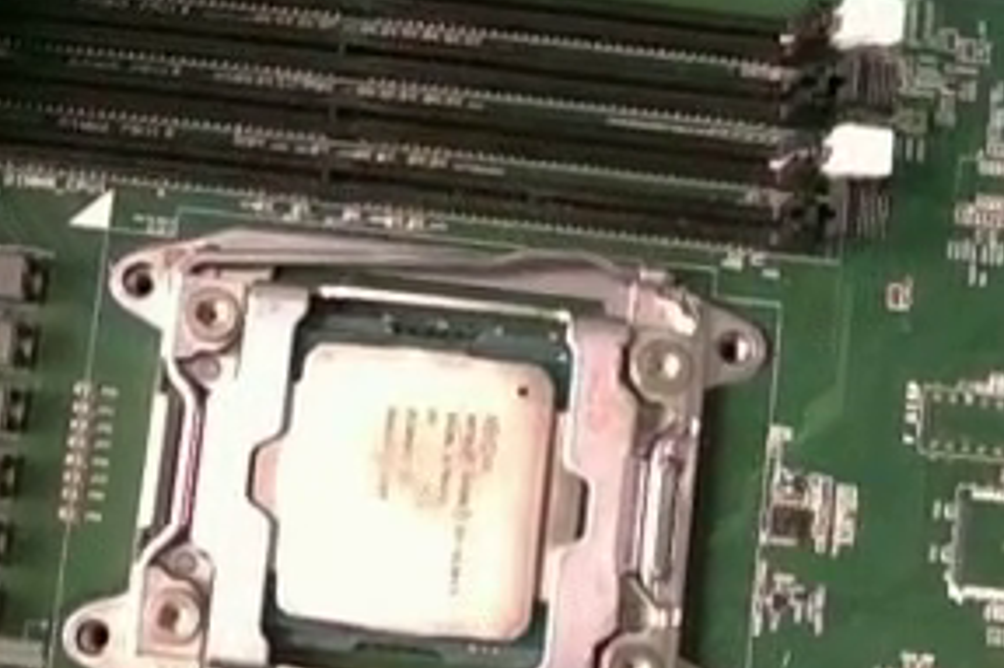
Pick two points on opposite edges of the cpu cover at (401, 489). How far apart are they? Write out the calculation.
Actual size ~ 8.2 cm
Edge pixels: (151, 464), (687, 519)
Apparent size = sqrt((687 - 151)**2 + (519 - 464)**2) = 539 px
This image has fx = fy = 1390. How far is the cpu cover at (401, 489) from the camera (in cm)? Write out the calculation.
Depth = focal length * actual size / apparent size = 1390 * 8.2 / 539 = 21.1 cm
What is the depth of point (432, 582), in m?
0.207
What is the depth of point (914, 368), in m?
0.218
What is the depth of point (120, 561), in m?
0.215
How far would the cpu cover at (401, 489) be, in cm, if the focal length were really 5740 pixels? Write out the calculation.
Depth = focal length * actual size / apparent size = 5740 * 8.2 / 539 = 87.3 cm
